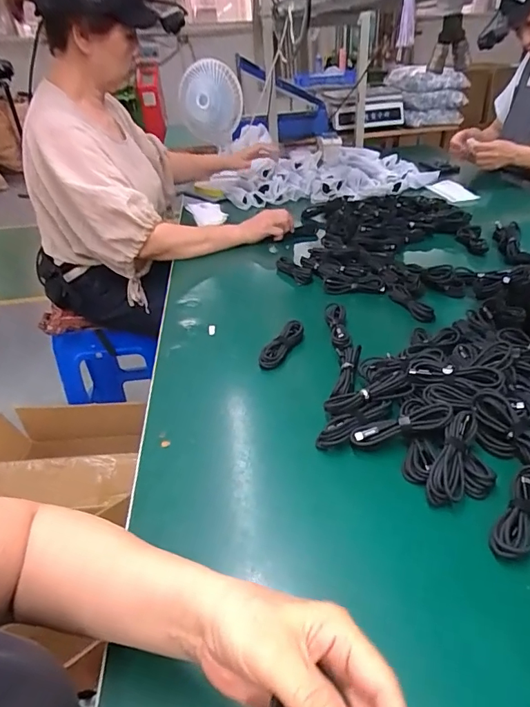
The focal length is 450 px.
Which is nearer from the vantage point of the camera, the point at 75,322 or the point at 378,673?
the point at 378,673

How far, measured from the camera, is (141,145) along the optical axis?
1.27 metres

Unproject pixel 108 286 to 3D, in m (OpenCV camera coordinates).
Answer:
(-0.383, -0.159, 1.146)

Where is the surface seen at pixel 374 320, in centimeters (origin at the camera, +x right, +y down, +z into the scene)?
(19.6, -5.6, 80.5)

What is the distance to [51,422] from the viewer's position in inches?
47.36

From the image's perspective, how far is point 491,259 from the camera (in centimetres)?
95.2

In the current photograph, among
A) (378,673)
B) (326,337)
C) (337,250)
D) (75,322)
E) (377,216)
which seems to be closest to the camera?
(378,673)

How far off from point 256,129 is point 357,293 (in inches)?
43.08

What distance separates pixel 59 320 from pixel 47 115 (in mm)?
494

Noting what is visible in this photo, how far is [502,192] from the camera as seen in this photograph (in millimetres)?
1363

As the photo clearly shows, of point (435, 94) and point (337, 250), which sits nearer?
point (337, 250)

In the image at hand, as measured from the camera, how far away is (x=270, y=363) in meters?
0.66

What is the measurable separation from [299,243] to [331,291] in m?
0.25

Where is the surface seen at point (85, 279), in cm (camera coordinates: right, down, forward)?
(-43.4, -17.5, 114.3)

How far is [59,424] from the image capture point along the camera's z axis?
120.3 centimetres

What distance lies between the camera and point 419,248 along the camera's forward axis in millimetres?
1043

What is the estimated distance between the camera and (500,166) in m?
1.34

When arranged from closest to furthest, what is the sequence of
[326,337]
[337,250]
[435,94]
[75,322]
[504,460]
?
[504,460] → [326,337] → [337,250] → [75,322] → [435,94]

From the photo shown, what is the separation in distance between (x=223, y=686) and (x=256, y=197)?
128.1 centimetres

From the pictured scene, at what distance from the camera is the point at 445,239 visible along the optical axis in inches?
41.80

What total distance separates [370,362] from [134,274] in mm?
669

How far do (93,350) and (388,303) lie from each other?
2.715 ft

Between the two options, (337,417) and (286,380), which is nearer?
(337,417)
